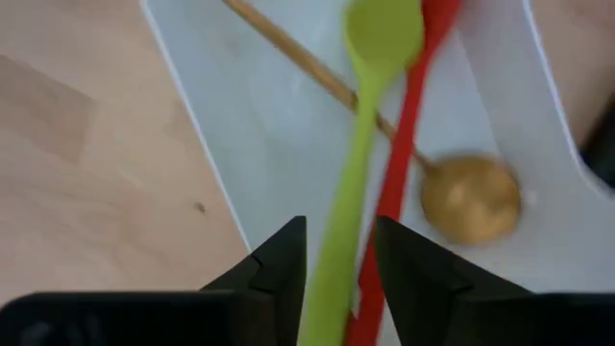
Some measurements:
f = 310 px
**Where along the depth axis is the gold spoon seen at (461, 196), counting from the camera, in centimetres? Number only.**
16.4

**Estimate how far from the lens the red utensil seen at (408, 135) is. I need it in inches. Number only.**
6.0

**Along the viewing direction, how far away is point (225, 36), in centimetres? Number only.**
19.8

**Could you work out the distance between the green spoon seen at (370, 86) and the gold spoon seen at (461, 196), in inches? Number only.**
3.0

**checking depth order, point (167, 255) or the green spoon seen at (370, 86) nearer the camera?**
green spoon seen at (370, 86)

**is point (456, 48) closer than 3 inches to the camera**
No.

